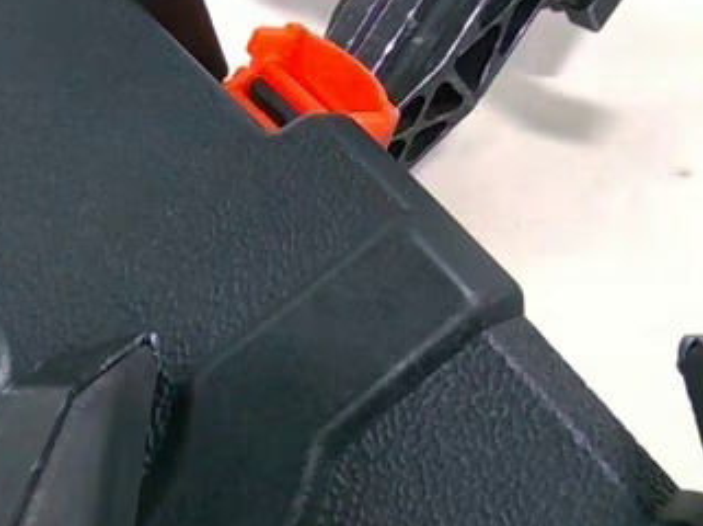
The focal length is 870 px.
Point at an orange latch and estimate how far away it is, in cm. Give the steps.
Position in the image: (296, 77)
Endpoints: (252, 59), (393, 135)
Size in pixels = sqrt((393 - 252)**2 + (135 - 59)**2) = 160 px
Physical size ~ 2.6 cm
Depth = focal length * physical size / size in pixels = 870 * 2.6 / 160 = 14.1 cm
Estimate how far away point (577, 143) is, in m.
0.18
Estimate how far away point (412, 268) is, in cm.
10.5
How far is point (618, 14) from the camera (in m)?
0.20
